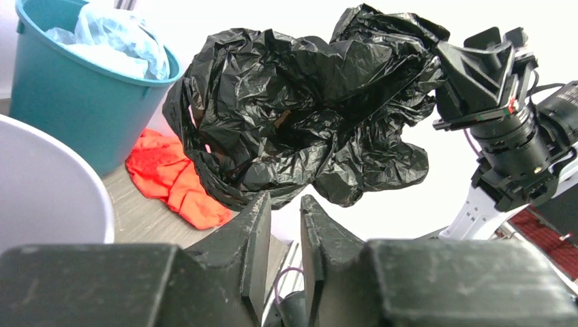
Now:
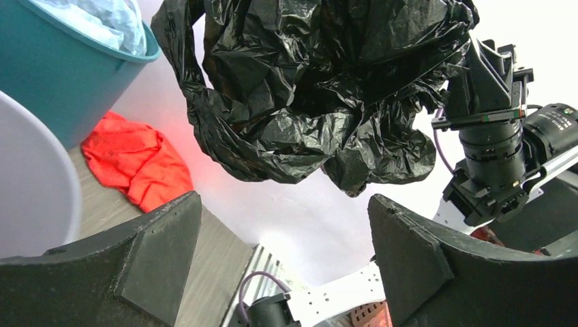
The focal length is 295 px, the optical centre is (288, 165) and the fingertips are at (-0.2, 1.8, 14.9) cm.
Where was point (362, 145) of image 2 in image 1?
[341, 167]
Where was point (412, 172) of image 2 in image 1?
[403, 179]
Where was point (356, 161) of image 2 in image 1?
[336, 181]
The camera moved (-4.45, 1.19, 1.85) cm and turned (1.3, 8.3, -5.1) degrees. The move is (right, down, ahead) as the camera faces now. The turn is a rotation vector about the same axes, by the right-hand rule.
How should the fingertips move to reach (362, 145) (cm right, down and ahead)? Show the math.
Same point in image 1: (341, 167)
Lens distortion: small
With the camera's turn undone = (341, 167) rotated by (-1.3, -8.3, 5.1) degrees = (297, 176)
Disparity in x = 297 − 362 = -65 px
Pixels from centre = 297 − 288 = 9 px
Depth = (focal length × move right − pixels from centre × move ahead) / disparity = (295 × (-4.45) − 9 × 1.85) / (-65) = (-1312.75 − 16.65) / (-65) = -1329.4 / (-65) = 20.5 cm
Right of the camera = (x − centre x) × depth / focal length = (362 − 288) × 20.5 / 295 = 5.1 cm
Down from the camera = (y − centre y) × depth / focal length = (145 − 165) × 20.5 / 295 = -1.4 cm
Offset = (right, down, depth) − fingertips = (5.1, -1.4, 20.5) − (-0.2, 1.8, 14.9) = (5.3, -3.2, 5.6) cm
Between the fingers? no
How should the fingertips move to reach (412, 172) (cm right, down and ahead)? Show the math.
Same point in image 1: (403, 179)
Lens distortion: small
With the camera's turn undone = (403, 179) rotated by (-1.3, -8.3, 5.1) degrees = (354, 193)
Disparity in x = 354 − 412 = -58 px
Pixels from centre = 354 − 288 = 66 px
Depth = (focal length × move right − pixels from centre × move ahead) / disparity = (295 × (-4.45) − 66 × 1.85) / (-58) = (-1312.75 − 122.1) / (-58) = -1434.85 / (-58) = 24.7 cm
Right of the camera = (x − centre x) × depth / focal length = (412 − 288) × 24.7 / 295 = 10.4 cm
Down from the camera = (y − centre y) × depth / focal length = (172 − 165) × 24.7 / 295 = 0.6 cm
Offset = (right, down, depth) − fingertips = (10.4, 0.6, 24.7) − (-0.2, 1.8, 14.9) = (10.6, -1.2, 9.8) cm
Between the fingers? no
